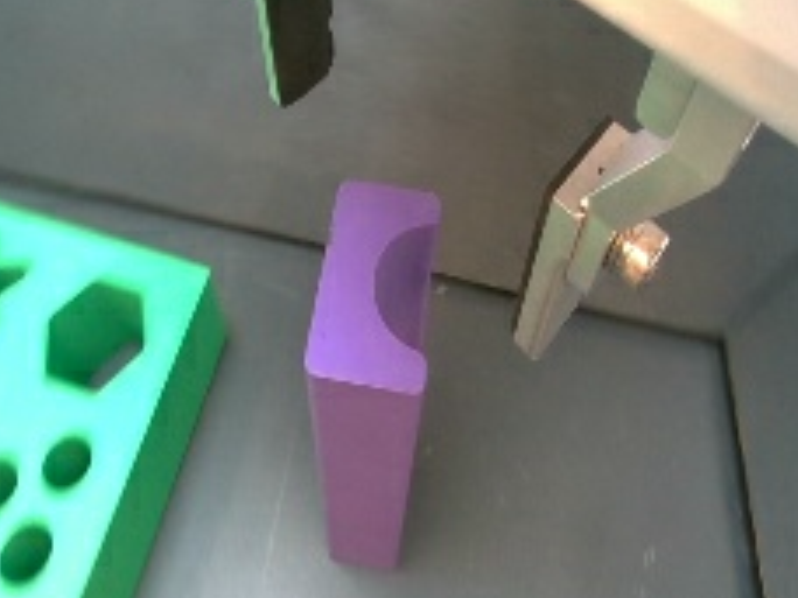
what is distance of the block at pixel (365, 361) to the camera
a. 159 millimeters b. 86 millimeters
a
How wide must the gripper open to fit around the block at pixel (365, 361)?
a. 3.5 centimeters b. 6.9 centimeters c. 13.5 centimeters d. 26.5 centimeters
a
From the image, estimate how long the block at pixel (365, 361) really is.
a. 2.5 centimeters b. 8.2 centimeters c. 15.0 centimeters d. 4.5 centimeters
c
